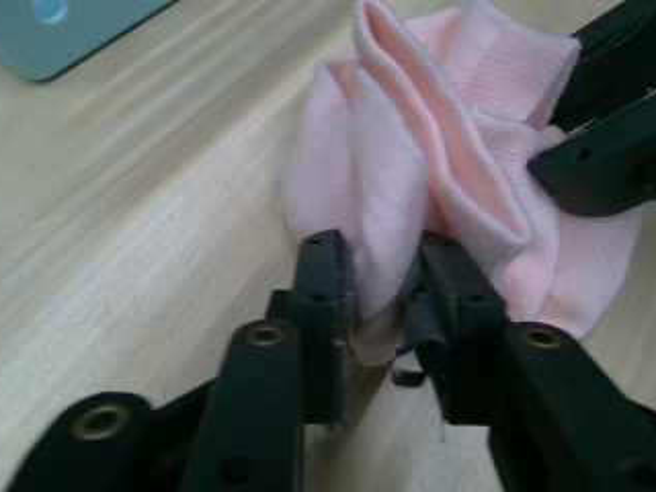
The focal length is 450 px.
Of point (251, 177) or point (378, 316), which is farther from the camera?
point (251, 177)

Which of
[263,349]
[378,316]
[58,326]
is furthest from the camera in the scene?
[58,326]

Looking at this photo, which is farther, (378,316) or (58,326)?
(58,326)

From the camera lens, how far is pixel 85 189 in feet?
0.394

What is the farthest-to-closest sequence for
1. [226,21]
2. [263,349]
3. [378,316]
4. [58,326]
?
[226,21], [58,326], [378,316], [263,349]

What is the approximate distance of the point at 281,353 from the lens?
62 mm

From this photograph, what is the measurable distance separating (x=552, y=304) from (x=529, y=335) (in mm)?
44

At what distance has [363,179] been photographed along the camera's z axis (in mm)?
87

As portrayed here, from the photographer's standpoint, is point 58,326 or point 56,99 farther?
point 56,99

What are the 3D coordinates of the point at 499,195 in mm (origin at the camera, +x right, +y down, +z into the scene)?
(31, -9, 81)

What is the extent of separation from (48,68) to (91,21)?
1.8 centimetres

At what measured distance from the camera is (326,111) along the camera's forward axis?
99 millimetres

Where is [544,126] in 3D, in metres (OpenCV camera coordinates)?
(0.049, -0.027, 0.098)

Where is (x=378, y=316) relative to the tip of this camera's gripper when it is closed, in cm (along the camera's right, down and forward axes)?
(-0.2, 0.6, -2.8)

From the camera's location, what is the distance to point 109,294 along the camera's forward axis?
0.363 ft

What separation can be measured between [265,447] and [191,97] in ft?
0.384

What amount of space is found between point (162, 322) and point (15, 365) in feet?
0.106

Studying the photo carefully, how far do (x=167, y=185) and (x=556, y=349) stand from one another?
10.4 cm

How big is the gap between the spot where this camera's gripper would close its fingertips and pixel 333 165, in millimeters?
32

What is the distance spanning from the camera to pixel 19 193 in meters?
0.117

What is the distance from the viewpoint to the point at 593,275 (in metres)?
0.101

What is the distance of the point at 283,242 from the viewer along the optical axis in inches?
4.85

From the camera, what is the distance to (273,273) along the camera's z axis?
119 mm

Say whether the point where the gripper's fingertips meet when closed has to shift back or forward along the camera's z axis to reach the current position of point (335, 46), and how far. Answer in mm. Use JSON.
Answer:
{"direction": "forward", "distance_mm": 43}

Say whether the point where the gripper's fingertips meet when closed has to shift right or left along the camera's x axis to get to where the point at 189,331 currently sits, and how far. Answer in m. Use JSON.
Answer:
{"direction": "left", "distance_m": 0.046}

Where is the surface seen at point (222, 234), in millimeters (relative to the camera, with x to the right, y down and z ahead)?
(-28, -3, 121)
